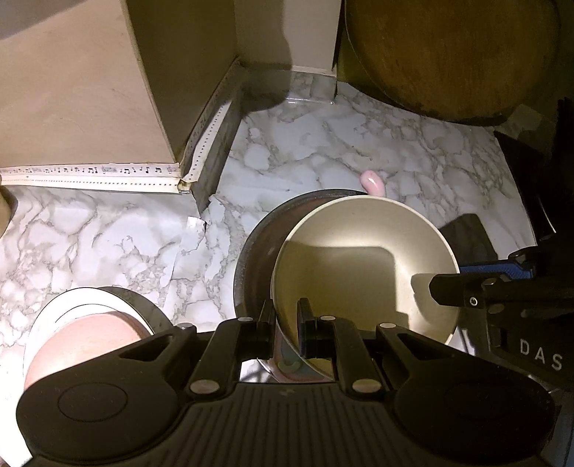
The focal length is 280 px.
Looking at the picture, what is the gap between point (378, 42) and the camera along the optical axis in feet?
1.03

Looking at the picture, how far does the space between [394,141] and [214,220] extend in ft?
0.94

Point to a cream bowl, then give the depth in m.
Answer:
(363, 266), 0.191 m

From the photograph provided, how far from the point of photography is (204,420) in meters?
0.05

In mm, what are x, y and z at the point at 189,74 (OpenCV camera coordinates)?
(-96, -158, 230)

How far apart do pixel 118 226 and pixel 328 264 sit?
262 mm

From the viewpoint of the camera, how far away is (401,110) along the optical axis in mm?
427

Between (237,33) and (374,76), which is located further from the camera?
(374,76)

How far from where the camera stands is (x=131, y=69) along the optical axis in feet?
0.50

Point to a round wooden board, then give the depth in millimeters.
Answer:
[452,52], 297 millimeters

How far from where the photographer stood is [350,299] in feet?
0.61

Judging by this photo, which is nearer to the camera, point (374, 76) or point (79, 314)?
point (79, 314)

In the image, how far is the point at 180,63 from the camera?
0.21m

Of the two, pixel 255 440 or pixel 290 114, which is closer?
pixel 255 440

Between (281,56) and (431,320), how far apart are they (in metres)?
0.40

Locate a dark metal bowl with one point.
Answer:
(258, 251)

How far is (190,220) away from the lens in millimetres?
302

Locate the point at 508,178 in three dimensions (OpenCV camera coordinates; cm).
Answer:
(40.0, -10.1, 37.5)

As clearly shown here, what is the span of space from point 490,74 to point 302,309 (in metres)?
0.48

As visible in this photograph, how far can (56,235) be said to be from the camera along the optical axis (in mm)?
289
